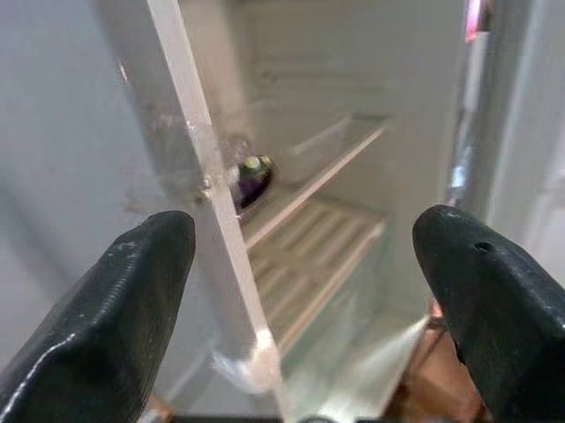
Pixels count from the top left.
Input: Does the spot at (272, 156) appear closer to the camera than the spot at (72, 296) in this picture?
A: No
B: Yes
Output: A
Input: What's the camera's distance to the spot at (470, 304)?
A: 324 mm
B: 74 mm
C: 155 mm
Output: B
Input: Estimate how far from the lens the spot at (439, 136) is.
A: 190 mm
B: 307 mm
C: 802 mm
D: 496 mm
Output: D
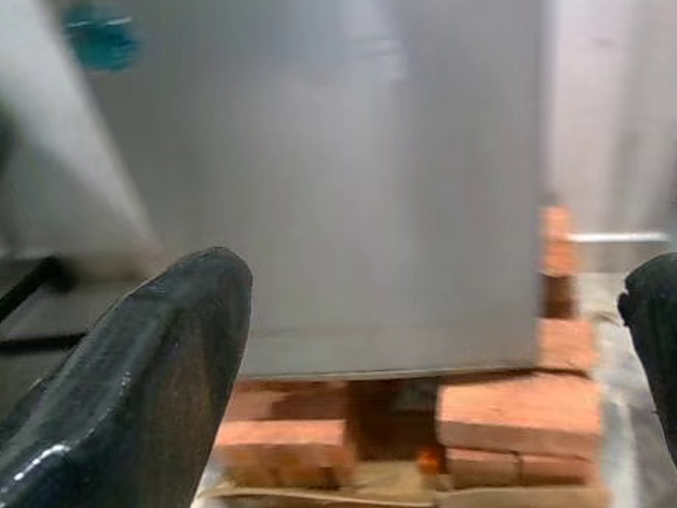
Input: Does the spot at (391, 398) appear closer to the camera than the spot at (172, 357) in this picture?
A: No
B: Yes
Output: A
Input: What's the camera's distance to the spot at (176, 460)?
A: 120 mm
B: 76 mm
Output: B
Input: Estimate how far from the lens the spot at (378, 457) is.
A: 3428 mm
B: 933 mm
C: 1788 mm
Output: B
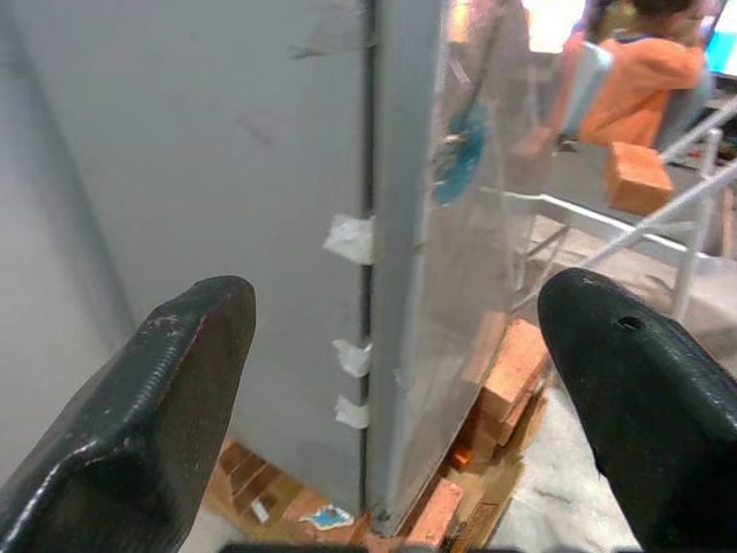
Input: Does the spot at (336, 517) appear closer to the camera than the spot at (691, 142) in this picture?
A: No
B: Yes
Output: B
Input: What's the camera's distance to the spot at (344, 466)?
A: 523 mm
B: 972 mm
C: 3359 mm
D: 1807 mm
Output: A
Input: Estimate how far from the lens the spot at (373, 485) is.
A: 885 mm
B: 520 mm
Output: B
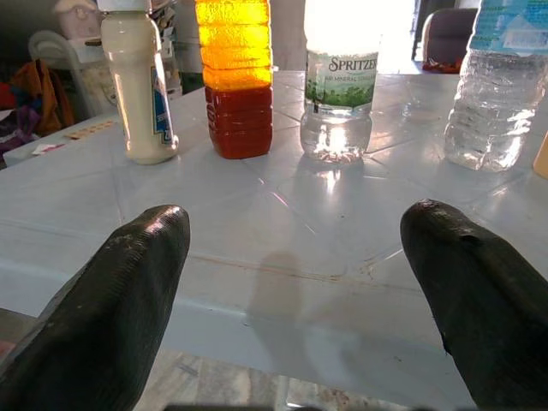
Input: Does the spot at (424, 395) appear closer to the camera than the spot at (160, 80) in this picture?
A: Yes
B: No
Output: A
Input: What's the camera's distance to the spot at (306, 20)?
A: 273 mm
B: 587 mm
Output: A
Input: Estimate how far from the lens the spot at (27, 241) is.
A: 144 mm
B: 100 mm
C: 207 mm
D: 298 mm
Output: C
